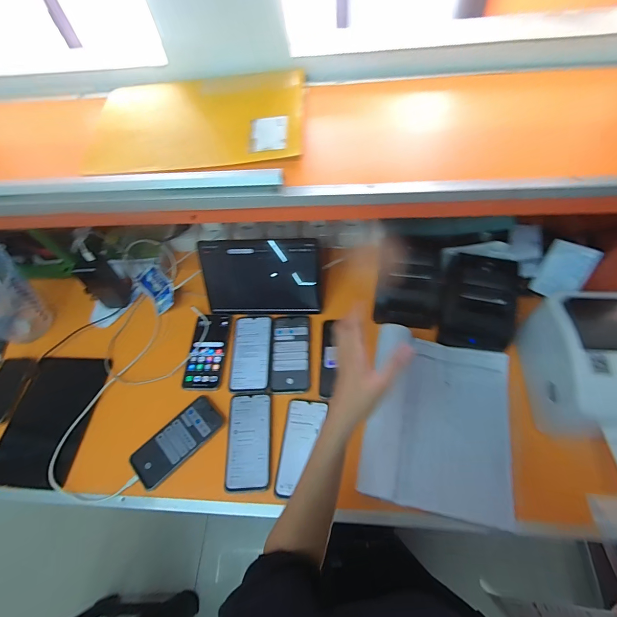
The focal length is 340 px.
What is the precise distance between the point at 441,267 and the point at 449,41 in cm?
56.9

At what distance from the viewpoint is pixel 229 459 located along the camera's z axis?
586mm

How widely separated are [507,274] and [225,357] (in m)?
0.575

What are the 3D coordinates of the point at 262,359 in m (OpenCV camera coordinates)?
(-0.093, 0.105, 0.684)

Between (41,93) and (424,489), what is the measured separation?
1.169m

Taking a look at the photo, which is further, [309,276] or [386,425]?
[309,276]

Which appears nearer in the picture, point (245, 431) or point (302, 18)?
point (245, 431)

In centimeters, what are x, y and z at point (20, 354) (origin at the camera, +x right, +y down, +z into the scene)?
(-62.9, 10.2, 74.8)

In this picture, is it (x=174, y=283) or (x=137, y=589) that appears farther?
(x=137, y=589)

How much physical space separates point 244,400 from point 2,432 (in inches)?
19.00

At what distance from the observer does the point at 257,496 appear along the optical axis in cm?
55.8

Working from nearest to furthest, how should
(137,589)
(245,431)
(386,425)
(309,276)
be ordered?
(386,425) → (245,431) → (309,276) → (137,589)

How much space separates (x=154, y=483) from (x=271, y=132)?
621 millimetres

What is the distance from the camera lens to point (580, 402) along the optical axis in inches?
18.67

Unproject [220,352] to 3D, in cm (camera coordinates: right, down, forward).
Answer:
(-18.4, 9.3, 70.3)

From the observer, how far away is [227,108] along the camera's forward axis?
56.9 centimetres

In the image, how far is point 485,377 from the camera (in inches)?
23.35

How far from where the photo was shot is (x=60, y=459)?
2.032ft

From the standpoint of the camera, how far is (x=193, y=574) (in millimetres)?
1193

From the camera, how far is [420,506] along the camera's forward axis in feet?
1.667

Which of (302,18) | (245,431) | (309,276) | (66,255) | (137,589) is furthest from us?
(302,18)

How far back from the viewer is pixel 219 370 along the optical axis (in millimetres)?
682

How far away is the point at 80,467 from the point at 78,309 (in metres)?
0.418
